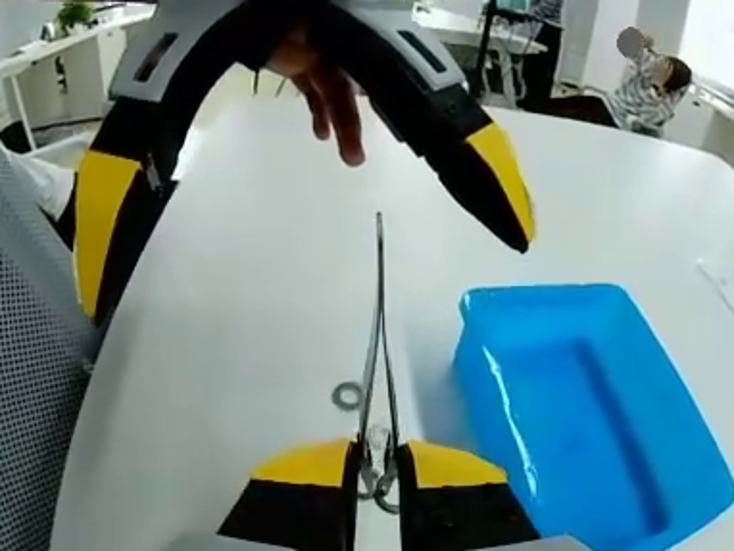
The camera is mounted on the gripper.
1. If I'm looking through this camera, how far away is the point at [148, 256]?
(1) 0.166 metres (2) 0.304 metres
2
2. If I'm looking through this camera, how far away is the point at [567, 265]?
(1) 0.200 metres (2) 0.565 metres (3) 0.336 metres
3
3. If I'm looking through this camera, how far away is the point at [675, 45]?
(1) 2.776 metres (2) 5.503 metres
1
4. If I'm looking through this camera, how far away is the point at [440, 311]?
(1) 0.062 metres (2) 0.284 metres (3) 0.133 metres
2
